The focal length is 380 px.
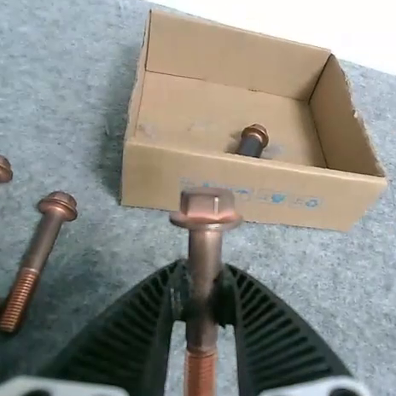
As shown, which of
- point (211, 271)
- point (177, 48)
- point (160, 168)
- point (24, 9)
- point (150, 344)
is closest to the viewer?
point (150, 344)

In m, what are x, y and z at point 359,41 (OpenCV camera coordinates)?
(0.174, -0.170, 0.407)

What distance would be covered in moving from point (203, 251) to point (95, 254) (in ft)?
0.37

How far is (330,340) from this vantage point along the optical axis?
7.93 inches

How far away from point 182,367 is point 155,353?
3.88 inches

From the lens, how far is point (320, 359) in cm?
8.3

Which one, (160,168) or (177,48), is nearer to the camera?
(160,168)

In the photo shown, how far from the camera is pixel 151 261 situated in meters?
0.21

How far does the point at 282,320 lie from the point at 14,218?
168 millimetres

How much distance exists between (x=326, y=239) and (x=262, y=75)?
15.6 centimetres

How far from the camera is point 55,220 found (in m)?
0.21

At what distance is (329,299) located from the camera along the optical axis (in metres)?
0.22

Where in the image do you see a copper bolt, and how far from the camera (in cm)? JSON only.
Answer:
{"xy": [203, 227], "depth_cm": 11.0}

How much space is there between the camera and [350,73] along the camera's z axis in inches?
15.82

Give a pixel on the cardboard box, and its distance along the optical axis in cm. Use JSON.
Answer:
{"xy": [244, 198], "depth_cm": 22.6}

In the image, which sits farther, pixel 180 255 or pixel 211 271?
pixel 180 255

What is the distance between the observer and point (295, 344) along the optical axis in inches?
3.49

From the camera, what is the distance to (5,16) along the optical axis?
0.34m

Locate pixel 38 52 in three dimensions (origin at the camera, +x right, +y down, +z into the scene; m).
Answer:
(-0.124, -0.114, 0.313)
